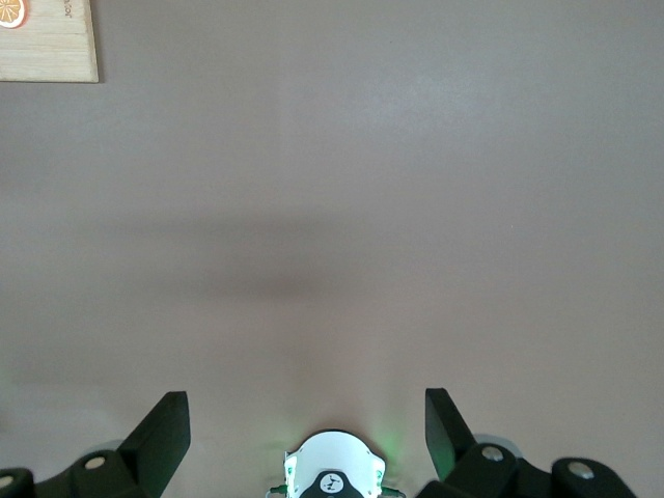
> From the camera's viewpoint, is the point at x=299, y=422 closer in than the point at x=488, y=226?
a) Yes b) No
b
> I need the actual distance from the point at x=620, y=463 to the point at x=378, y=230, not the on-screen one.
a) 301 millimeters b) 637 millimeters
b
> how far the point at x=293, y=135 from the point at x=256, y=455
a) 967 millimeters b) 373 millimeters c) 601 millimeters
c
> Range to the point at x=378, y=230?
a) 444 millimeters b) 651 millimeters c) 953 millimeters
b
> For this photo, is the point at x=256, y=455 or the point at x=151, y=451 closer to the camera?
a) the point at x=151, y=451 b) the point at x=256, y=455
a
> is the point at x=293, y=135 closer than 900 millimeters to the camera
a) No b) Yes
b
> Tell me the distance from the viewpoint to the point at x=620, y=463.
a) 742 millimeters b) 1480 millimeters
a
